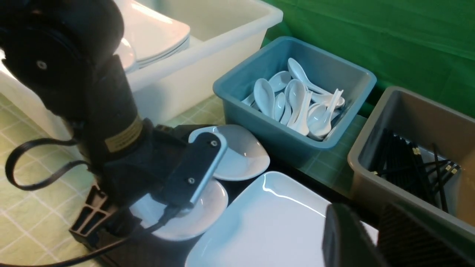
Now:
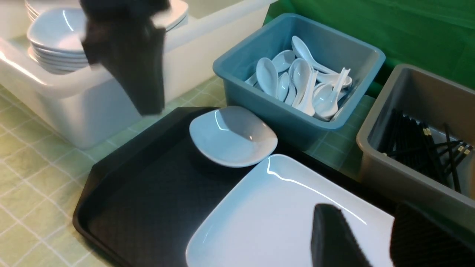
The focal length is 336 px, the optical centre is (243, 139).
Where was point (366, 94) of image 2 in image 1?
[359, 114]
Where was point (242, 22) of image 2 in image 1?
[241, 45]
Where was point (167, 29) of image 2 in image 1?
[170, 51]
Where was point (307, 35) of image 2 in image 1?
[303, 57]
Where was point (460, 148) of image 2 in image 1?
[447, 167]
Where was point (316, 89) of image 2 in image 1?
[311, 109]
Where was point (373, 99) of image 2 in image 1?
[365, 119]
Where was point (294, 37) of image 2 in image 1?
[290, 59]
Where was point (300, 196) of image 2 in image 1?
[295, 212]
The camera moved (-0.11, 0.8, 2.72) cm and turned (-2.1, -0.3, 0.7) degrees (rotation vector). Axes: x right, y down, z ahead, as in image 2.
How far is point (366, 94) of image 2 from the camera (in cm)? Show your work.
Match in image 1: (359, 114)
Lens distortion: small
Corrected for the turn = (359, 114) rotated by (2.1, 0.3, -0.7) degrees = (361, 100)
Shift in y = 100 − 94 = 6 px, too small to triangulate
Estimated depth ≈ 66.6 cm
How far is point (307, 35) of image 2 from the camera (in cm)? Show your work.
Match in image 1: (303, 57)
Lens distortion: small
Corrected for the turn = (303, 57) rotated by (2.1, 0.3, -0.7) degrees = (304, 43)
Shift in y = 43 − 35 = 8 px, too small to triangulate
Estimated depth ≈ 67.6 cm
